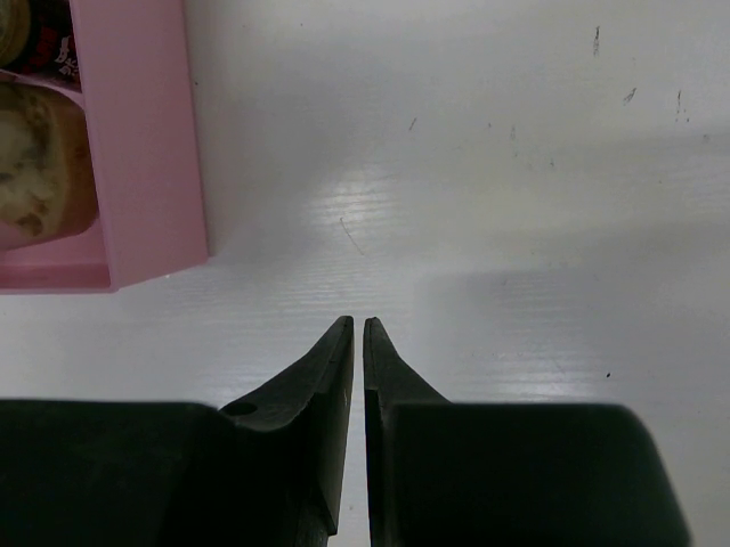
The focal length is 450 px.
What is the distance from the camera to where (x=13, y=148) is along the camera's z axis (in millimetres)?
170

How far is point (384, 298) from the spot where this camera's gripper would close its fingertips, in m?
0.080

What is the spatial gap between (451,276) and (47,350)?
0.809 feet

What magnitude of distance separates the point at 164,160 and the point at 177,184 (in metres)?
0.013

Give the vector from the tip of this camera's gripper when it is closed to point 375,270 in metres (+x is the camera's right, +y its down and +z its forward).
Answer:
(0.006, -0.019, 0.078)

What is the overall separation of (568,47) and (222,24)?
0.165 metres

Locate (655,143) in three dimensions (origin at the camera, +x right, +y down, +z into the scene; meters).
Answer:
(0.124, -0.056, 0.196)

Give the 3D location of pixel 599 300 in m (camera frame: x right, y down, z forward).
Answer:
(0.106, 0.014, 0.211)

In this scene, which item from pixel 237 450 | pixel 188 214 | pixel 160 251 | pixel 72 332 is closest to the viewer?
pixel 237 450

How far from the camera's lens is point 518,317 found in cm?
21.8

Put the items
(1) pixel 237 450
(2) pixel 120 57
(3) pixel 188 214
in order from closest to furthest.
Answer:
(1) pixel 237 450
(2) pixel 120 57
(3) pixel 188 214

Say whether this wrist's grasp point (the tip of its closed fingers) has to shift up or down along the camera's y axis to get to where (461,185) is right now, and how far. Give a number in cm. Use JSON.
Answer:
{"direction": "up", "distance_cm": 6.0}

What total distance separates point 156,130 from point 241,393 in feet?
0.473

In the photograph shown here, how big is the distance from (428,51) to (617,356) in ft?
0.557

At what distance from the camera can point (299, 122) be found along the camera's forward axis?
0.222 meters

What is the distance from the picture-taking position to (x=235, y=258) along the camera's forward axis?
0.239 metres

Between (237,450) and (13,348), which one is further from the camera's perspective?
(13,348)

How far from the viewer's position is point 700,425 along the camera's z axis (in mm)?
211

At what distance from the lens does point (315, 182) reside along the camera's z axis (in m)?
0.225

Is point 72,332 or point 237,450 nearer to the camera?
point 237,450

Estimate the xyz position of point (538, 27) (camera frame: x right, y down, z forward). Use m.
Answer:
(0.073, -0.108, 0.197)

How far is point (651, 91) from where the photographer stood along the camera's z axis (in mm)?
193

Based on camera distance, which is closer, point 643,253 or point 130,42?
point 130,42

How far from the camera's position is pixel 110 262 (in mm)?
170

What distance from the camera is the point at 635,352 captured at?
21.1 centimetres

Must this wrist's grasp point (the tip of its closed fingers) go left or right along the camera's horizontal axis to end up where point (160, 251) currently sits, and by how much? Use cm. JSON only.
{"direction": "left", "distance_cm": 9.0}

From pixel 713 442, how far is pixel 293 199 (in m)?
0.236
